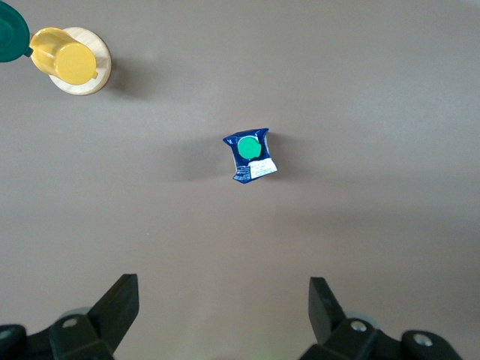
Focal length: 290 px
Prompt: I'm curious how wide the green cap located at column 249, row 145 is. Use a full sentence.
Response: The real width of the green cap located at column 249, row 145 is roughly 33 mm.

